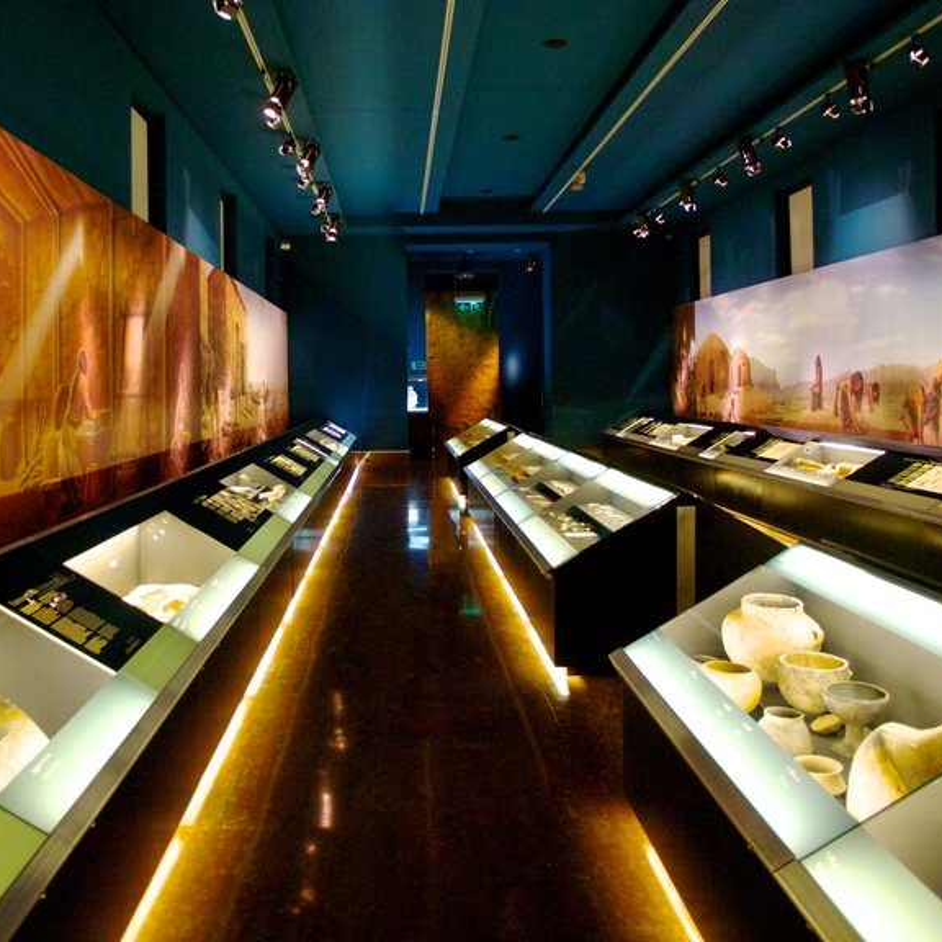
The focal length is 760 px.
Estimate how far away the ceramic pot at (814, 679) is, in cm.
199.2
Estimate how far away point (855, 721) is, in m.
1.830
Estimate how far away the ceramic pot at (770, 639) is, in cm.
218.6
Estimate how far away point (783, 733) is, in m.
1.828
